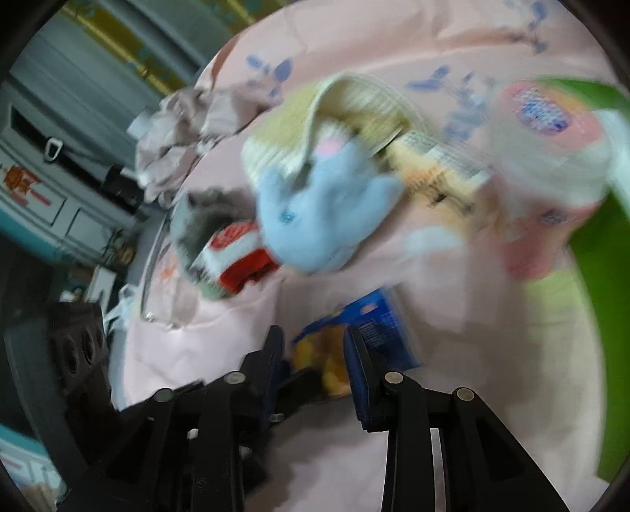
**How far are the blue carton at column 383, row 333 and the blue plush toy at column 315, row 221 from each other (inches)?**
3 inches

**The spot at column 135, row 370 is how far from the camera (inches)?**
11 inches

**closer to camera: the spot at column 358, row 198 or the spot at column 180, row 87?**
the spot at column 358, row 198

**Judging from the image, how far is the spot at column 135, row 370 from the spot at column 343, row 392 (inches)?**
14 inches

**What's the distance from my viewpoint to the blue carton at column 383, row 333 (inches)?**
5 inches

